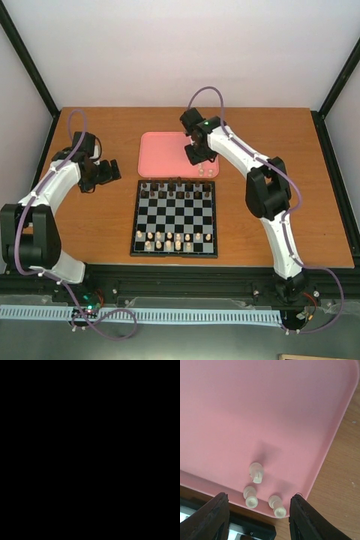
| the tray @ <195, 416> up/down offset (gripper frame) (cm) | 3.3 up |
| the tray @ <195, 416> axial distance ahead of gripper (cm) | 9.7 |
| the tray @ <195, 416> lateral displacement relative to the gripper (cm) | 7.7 to the left |
